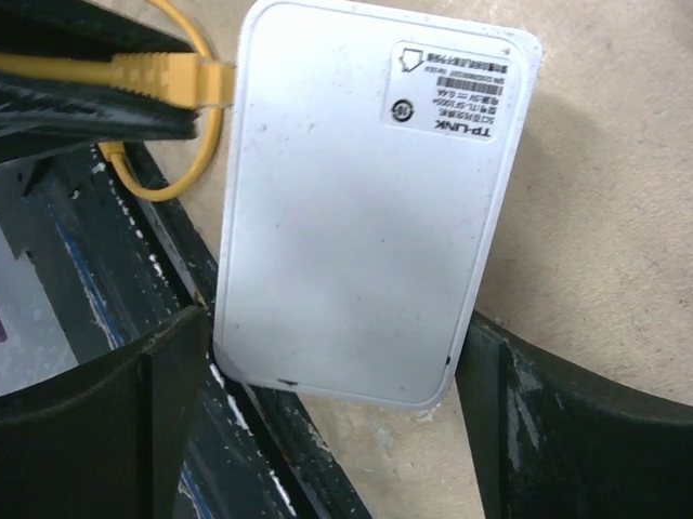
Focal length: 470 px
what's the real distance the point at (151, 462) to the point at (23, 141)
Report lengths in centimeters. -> 9.5 cm
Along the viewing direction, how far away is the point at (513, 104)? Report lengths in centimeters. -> 10.9 cm
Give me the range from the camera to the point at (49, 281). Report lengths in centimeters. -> 31.8 cm
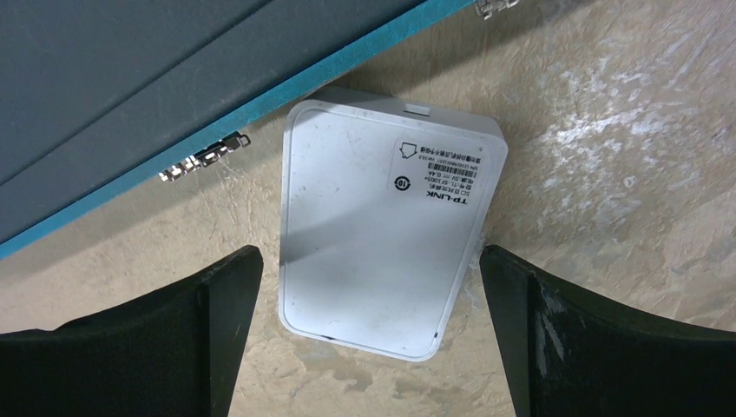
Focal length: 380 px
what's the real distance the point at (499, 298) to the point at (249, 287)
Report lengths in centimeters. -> 8.8 cm
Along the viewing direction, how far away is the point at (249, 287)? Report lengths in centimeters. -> 13.6 cm
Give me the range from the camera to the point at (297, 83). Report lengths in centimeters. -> 9.1 cm
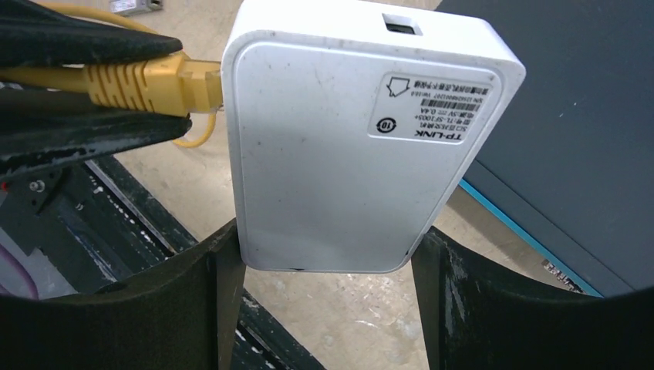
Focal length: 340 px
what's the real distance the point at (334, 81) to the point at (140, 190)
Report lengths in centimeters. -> 34.4 cm
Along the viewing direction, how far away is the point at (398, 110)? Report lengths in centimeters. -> 8.0 cm
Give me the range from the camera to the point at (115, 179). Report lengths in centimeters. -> 35.6 cm
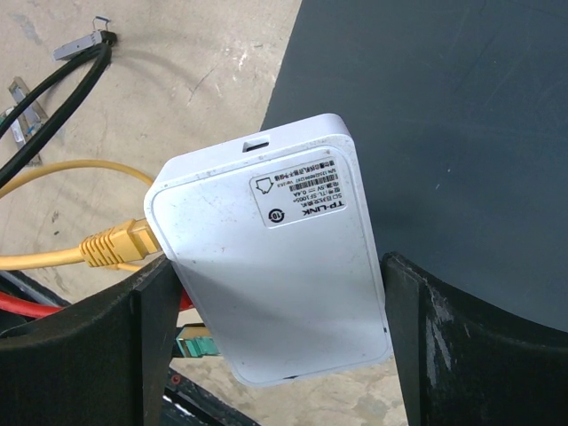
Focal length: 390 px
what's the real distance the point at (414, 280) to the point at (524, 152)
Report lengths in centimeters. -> 13.3 cm
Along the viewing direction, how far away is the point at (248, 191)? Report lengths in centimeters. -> 12.0 cm
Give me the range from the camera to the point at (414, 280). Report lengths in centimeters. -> 10.8 cm
